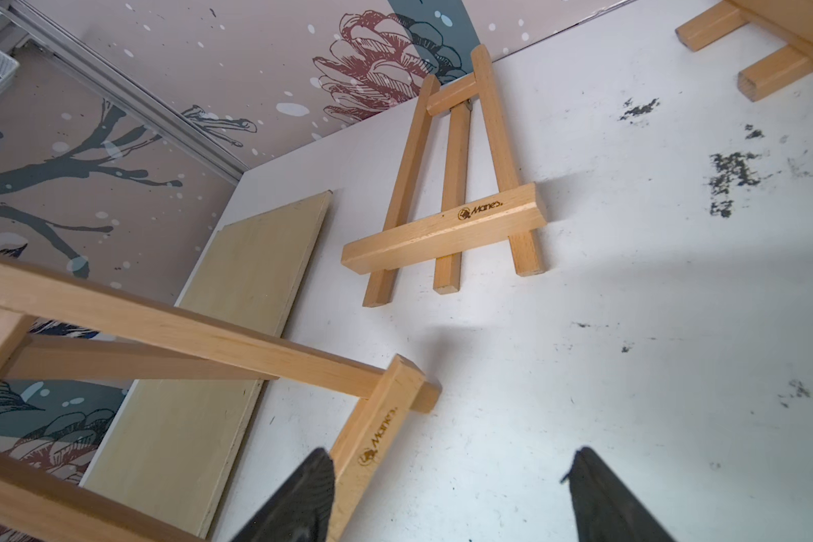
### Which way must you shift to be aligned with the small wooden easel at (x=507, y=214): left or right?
Right.

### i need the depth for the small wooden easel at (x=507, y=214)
24.5 cm.

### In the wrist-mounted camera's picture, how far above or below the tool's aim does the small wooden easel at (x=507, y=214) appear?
Up 1.1 cm.

